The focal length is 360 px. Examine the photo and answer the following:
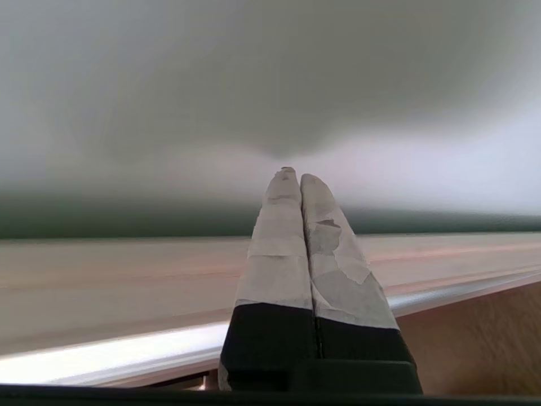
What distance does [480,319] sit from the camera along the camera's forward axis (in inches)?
30.00

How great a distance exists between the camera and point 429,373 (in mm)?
848

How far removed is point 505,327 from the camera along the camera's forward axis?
727mm

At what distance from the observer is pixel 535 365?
2.247 ft

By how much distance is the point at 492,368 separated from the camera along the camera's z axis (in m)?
0.742

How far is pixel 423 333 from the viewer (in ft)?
2.817

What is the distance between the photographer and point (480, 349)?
761 millimetres

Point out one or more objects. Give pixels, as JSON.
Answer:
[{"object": "bright metal rail", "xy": [71, 356]}]
